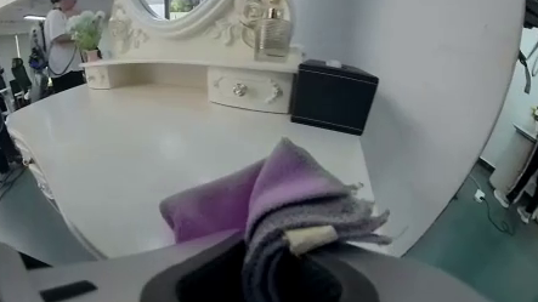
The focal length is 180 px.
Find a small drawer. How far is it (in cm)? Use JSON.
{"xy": [265, 91], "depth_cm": 32.0}
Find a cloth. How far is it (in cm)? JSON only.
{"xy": [286, 193], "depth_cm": 9.1}
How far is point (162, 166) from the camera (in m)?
0.20
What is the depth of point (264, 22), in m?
0.29
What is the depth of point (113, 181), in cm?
16.5
